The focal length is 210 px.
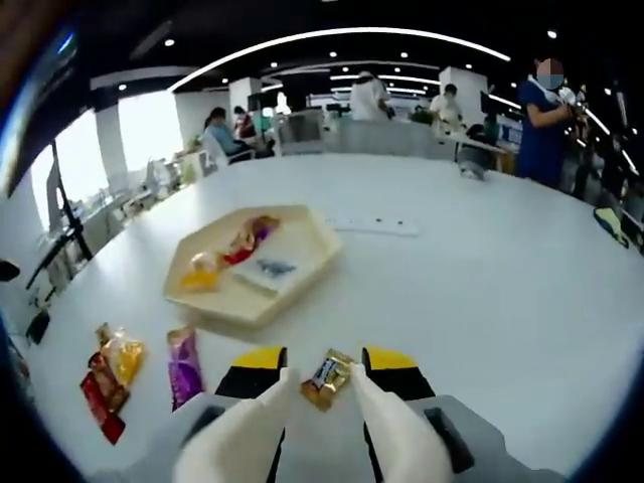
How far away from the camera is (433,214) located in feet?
1.073

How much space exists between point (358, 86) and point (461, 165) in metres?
1.600

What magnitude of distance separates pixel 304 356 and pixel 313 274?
2.80 inches

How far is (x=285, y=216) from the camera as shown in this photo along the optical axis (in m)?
0.300

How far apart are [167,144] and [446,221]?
5687 millimetres

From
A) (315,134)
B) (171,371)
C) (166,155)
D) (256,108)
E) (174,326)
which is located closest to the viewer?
(171,371)

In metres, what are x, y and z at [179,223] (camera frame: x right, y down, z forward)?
(-0.314, -0.055, 0.380)

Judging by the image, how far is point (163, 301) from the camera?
0.650ft

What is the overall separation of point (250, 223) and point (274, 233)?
0.036 meters

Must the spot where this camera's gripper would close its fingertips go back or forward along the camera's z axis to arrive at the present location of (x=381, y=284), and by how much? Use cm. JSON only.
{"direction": "forward", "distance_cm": 8.0}

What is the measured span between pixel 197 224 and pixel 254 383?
38.2 centimetres

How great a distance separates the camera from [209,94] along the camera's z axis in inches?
163.43

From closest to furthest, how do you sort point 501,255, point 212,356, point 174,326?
point 212,356 < point 174,326 < point 501,255

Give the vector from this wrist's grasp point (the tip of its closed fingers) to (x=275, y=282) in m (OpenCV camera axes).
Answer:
(-0.059, -0.024, 0.069)

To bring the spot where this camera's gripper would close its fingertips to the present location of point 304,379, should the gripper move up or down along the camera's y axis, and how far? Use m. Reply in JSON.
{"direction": "down", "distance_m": 0.038}

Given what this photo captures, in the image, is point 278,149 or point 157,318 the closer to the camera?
point 157,318

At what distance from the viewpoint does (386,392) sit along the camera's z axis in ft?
0.204

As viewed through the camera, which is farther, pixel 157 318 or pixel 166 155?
pixel 166 155

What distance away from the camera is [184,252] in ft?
0.782

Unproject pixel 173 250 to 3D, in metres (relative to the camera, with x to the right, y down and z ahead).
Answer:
(-0.257, 0.001, 0.294)

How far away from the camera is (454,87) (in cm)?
219.8

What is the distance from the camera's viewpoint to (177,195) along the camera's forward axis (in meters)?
0.588

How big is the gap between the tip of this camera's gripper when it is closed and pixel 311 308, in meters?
0.066

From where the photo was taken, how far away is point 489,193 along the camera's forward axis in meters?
0.418

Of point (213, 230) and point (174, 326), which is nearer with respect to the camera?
point (174, 326)

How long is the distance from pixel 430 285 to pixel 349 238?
0.122 meters

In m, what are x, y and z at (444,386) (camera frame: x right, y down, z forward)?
(0.085, 0.099, 0.113)
